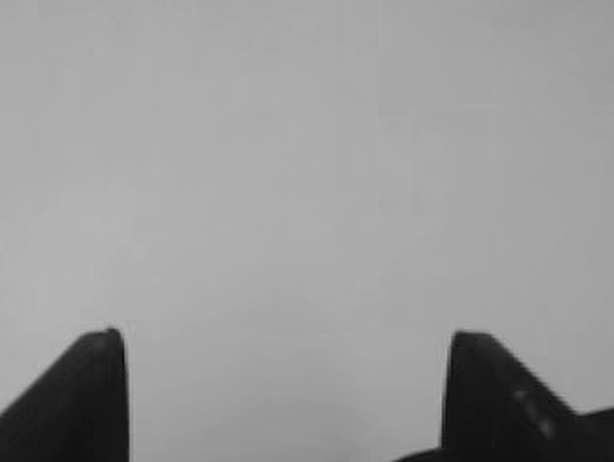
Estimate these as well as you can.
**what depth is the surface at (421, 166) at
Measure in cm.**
39.2

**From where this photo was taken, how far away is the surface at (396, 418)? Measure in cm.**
34.8

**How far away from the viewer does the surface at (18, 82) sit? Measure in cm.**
37.8

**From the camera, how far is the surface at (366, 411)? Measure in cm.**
34.7

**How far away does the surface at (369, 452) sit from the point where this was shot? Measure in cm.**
34.2

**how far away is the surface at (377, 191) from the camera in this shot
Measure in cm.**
38.4

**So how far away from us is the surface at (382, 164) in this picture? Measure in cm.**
39.0

